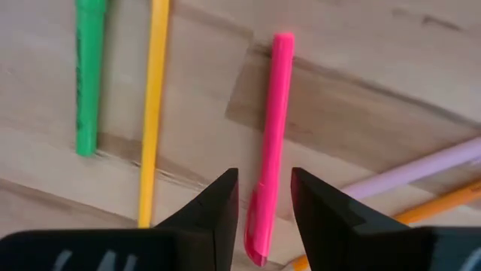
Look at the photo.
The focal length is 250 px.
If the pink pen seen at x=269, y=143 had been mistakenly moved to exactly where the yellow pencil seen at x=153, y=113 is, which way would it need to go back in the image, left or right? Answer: Right
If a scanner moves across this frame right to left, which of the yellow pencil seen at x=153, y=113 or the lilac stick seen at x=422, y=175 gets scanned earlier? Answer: The lilac stick
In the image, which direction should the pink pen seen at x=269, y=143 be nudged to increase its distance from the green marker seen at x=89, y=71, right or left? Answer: Right
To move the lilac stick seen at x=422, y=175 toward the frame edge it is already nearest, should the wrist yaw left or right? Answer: Left
